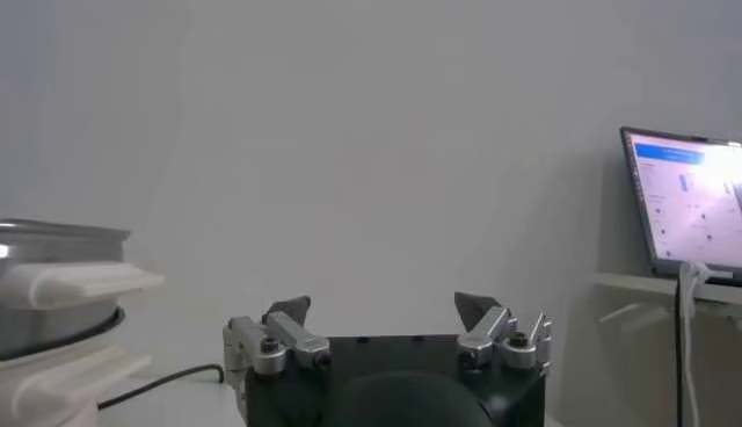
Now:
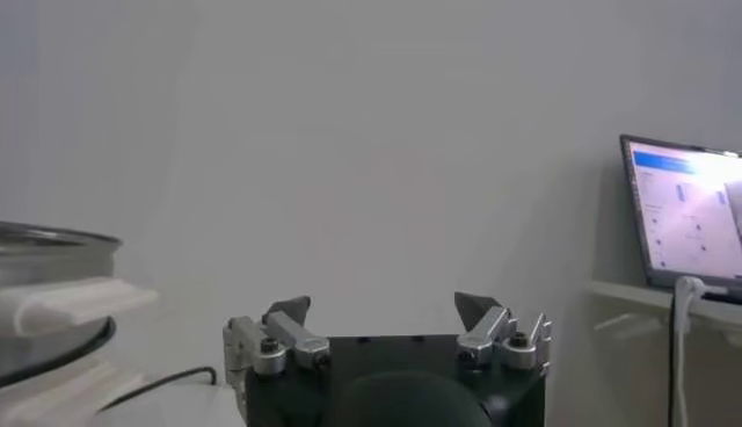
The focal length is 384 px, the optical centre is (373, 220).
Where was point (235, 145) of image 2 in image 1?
[240, 145]
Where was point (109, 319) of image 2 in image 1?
[118, 308]
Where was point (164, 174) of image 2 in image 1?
[170, 175]
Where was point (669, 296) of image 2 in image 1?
[674, 282]
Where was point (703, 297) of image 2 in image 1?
[708, 282]
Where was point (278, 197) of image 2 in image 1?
[282, 195]
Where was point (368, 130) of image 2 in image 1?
[369, 128]
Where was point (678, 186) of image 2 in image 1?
[681, 176]
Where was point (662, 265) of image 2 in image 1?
[667, 254]
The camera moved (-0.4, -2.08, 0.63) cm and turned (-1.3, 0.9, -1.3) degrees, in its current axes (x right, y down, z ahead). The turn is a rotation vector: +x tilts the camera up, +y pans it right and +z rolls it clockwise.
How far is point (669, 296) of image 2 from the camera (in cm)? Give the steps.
Match in image 1: (674, 282)
Lens distortion: small
Without the rotation = (674, 282) rotated by (1.3, -0.9, 1.3) degrees = (662, 279)
Parallax in y = 279 - 296 = -17 px
Pixels from centre = 279 - 220 = 59 px
Depth = (focal length * move down - pixels from centre * move ahead) / parallax = (384 * (-2.08) - 59 * 0.63) / (-17) = (-798.72 - 37.17) / (-17) = -835.89 / (-17) = 49.2 cm
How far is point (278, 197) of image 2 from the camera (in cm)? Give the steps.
Match in image 1: (282, 195)
Lens distortion: small
Without the rotation = (282, 195) rotated by (1.3, -0.9, 1.3) degrees = (276, 184)
Parallax in y = 184 - 197 = -13 px
Pixels from centre = 184 - 220 = -36 px
Depth = (focal length * move down - pixels from centre * move ahead) / parallax = (384 * (-2.08) - (-36) * 0.63) / (-13) = (-798.72 - (-22.68)) / (-13) = -776.04 / (-13) = 59.7 cm
